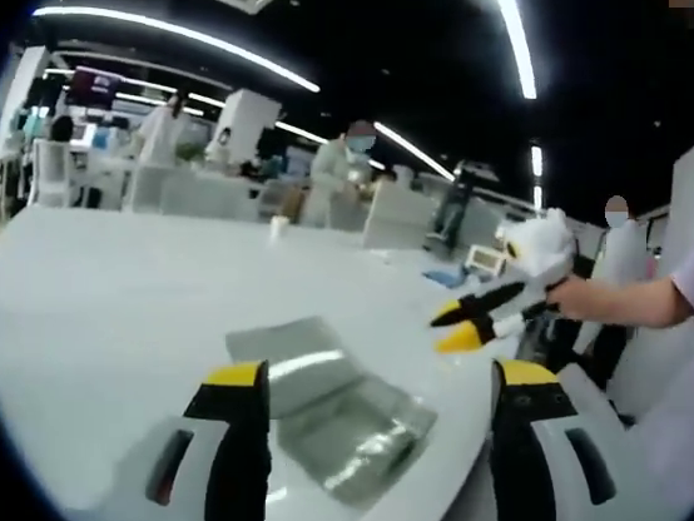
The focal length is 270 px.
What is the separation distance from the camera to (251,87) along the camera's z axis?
13.832 feet

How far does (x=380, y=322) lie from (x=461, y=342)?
0.366 m

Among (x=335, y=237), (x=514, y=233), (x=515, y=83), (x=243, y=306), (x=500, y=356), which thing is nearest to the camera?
(x=514, y=233)

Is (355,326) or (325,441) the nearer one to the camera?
(325,441)

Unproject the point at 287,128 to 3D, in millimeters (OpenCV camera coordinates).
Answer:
(-1247, -2608, 4780)

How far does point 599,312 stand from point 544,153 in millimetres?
4639

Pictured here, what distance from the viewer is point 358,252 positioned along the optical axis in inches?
49.72

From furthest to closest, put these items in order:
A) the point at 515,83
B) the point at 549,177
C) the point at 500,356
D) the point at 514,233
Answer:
the point at 549,177, the point at 515,83, the point at 500,356, the point at 514,233

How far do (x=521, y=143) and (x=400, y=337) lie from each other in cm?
440.0

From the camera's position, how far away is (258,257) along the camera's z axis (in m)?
0.797

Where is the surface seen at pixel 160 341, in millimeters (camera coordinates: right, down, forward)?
(-282, 122, 314)

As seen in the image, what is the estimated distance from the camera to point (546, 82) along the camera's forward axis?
5.639 ft

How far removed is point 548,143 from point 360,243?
3701 mm

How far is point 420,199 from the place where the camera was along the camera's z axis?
160.2 cm

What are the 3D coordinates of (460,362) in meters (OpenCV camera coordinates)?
(0.236, 0.221, 0.502)

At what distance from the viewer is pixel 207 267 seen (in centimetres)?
60.8

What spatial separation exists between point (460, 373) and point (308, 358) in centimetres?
31.6

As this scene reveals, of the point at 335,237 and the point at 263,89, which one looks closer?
the point at 335,237

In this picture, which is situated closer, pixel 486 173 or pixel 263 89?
pixel 263 89

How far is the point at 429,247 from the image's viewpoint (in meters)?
2.053

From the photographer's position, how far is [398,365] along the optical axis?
45.8cm

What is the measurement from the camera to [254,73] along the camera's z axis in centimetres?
378.5

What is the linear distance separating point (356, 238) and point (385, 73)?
2695 mm
